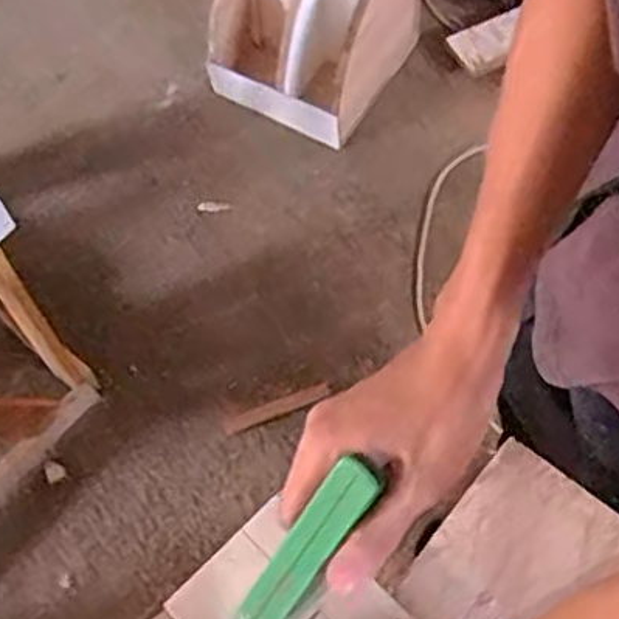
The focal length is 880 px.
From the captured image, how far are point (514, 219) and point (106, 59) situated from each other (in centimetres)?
141.1

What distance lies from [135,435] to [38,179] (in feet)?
1.583

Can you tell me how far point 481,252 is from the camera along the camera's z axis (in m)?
0.419

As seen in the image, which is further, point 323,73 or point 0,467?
point 323,73

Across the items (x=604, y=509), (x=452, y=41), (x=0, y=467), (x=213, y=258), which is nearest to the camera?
(x=604, y=509)

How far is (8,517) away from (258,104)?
792 mm

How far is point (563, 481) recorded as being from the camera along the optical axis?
62.2cm

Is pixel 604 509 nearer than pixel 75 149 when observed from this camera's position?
Yes

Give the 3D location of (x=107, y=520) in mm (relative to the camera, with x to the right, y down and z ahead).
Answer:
(-293, 308, 1310)

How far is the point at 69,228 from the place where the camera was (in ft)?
4.847

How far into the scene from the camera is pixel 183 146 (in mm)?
1574

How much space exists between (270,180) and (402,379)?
3.898 feet

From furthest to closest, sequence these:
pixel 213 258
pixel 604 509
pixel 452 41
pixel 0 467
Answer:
pixel 452 41 > pixel 213 258 > pixel 0 467 > pixel 604 509

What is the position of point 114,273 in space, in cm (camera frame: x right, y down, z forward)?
(-31.8, -5.8, 146.5)

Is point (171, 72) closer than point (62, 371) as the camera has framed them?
No

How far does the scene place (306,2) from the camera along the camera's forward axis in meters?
1.507

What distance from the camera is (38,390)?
1.353 meters

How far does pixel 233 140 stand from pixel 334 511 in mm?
1249

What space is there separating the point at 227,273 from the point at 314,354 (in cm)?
20.5

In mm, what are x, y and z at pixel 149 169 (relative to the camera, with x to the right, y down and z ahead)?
(-276, -243, 1553)

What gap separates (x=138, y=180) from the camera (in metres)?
1.541

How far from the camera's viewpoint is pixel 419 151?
160.6 centimetres

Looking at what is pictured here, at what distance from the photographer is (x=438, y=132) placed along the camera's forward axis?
5.283 ft
